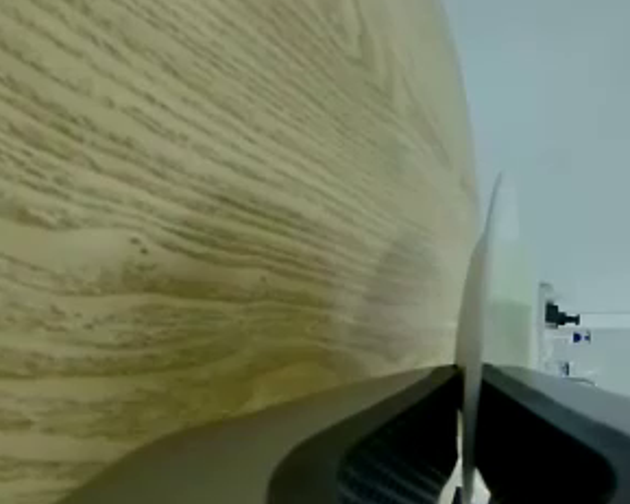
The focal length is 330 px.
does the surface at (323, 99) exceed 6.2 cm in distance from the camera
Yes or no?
yes
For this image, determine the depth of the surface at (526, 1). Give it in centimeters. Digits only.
41.7
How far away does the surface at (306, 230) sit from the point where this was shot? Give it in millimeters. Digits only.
134
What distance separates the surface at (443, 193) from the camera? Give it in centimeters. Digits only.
27.9
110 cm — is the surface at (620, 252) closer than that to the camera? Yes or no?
yes
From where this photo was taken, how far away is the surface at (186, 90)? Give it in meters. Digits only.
0.090
